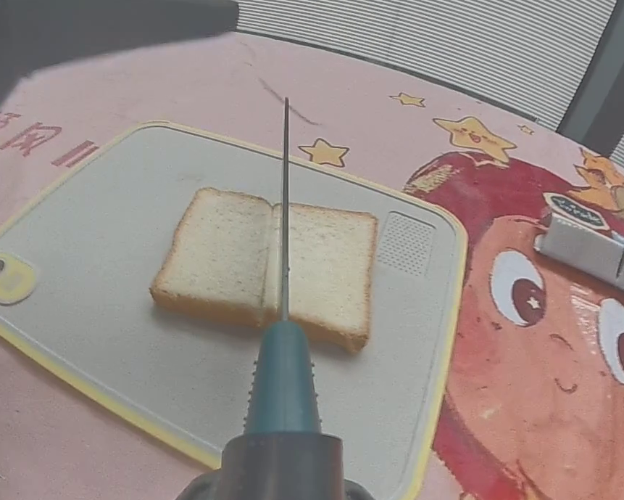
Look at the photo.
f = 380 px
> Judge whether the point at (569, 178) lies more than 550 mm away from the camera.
no
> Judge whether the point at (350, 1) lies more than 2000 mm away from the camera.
no
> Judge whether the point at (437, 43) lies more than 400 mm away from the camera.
yes
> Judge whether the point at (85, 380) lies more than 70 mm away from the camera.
yes
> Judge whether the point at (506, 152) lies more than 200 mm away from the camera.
yes
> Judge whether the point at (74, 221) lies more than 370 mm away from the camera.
no
